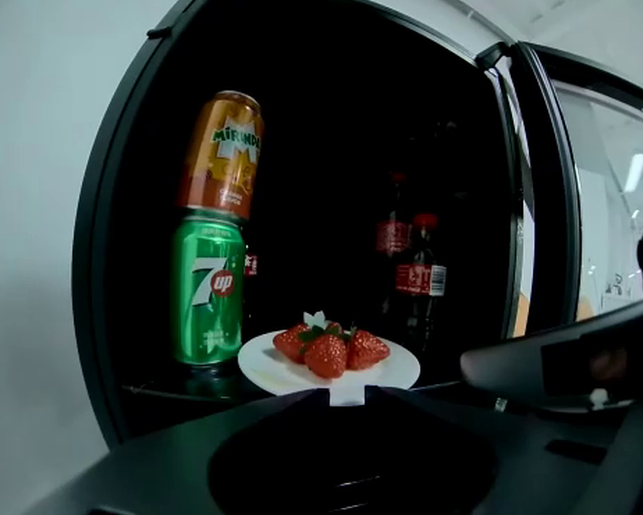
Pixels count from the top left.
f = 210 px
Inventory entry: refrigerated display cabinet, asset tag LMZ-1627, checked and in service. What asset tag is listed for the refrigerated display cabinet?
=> The asset tag listed is LMZ-1627.
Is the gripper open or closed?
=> The gripper appears to be open.
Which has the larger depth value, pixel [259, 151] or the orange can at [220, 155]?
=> pixel [259, 151]
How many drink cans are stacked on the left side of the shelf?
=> Two cans
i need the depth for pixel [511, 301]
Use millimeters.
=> 158 millimeters
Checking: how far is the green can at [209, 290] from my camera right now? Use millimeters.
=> 140 millimeters
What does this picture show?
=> A gripper faces an open, dark cabinet or fridge holding two stacked drink cans, a white plate of strawberries and some dark bottles with red labels.
